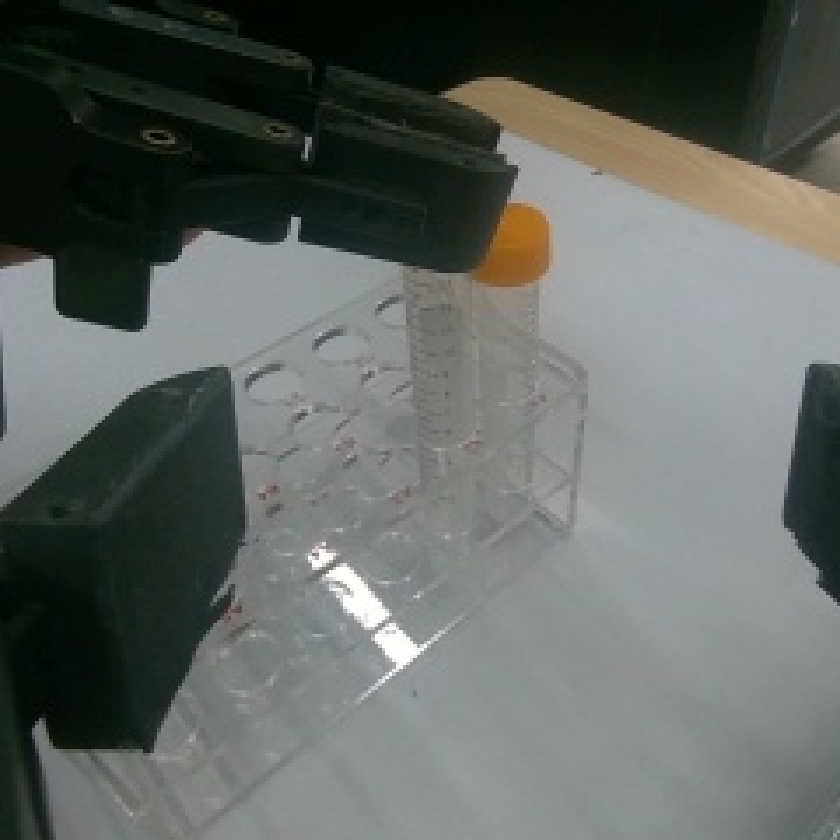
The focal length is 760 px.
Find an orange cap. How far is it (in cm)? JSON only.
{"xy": [516, 264], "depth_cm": 17.7}
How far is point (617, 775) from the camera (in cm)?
20.6
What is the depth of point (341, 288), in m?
0.376
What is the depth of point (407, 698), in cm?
22.5
